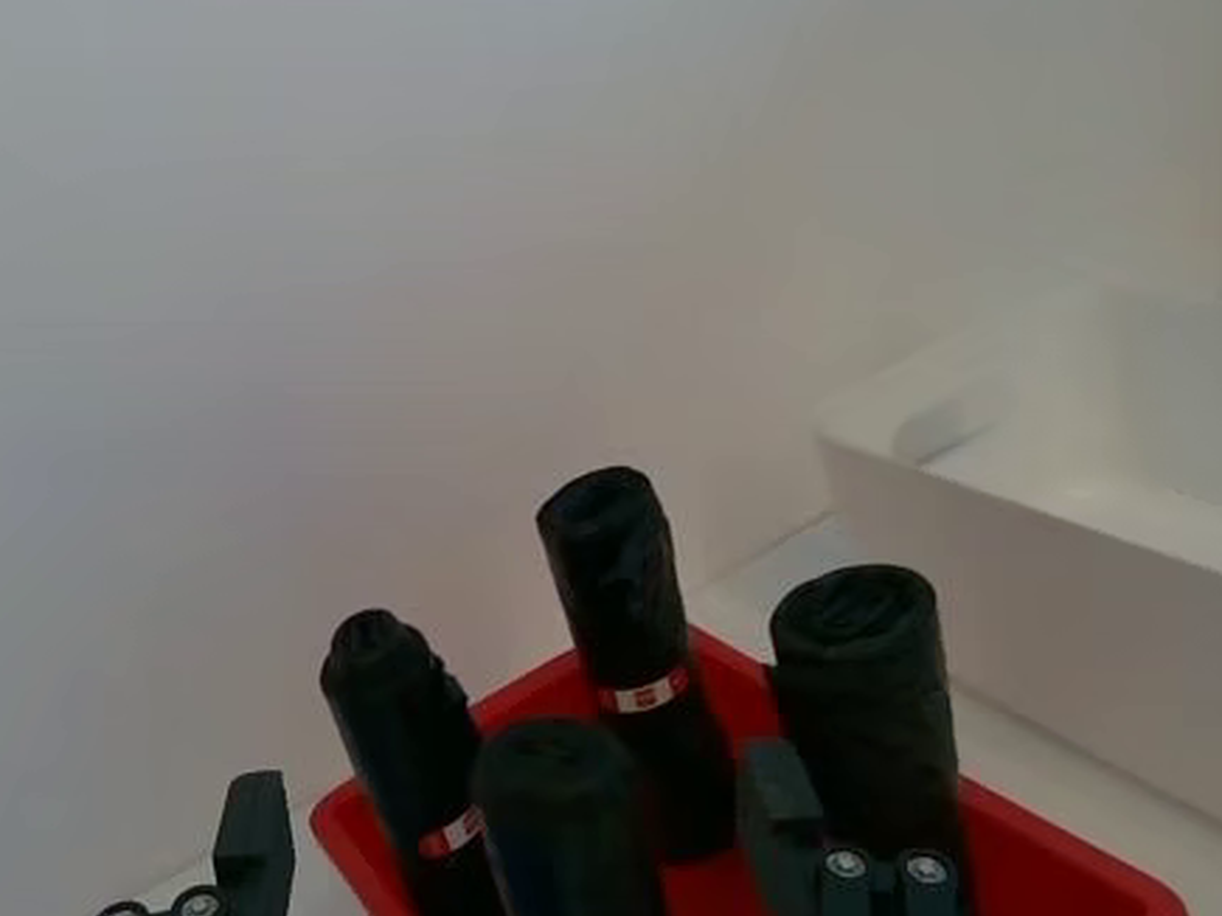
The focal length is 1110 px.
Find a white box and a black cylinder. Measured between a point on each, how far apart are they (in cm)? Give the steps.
White box: at (1116, 473), depth ≈ 58.1 cm
Black cylinder: at (560, 796), depth ≈ 26.1 cm
Difference across the image ≈ 32.7 cm
Depth difference = 58.1 - 26.1 = 32.0 cm
Distance = sqrt(difference across the image^2 + depth difference^2) = sqrt(32.7^2 + 32.0^2) = 45.8 cm
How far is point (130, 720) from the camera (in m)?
0.496
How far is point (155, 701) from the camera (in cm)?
50.0
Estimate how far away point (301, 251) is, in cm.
48.5
